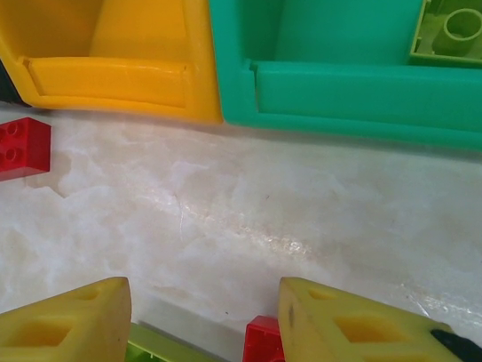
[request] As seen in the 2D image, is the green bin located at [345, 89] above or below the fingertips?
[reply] The green bin located at [345, 89] appears above the fingertips in the 2D image.
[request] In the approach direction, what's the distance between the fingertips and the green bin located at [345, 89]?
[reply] The green bin located at [345, 89]: 5.5cm.
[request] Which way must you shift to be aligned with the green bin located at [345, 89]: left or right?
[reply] Right for the green bin located at [345, 89].
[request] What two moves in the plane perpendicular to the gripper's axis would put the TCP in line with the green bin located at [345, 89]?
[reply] Shift 5.1cm to the right and 4.2cm up.
